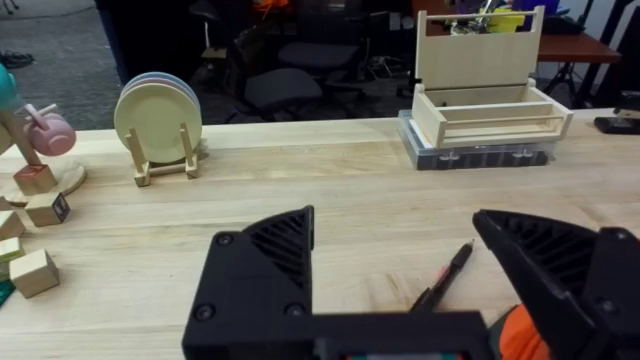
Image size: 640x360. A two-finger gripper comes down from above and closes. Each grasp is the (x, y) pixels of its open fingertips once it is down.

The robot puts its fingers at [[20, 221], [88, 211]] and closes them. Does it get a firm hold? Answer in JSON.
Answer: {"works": false, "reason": "blocked"}

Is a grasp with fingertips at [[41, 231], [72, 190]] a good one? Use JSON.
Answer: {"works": true}

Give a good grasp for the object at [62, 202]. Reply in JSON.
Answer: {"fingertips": [[17, 213], [82, 203]]}

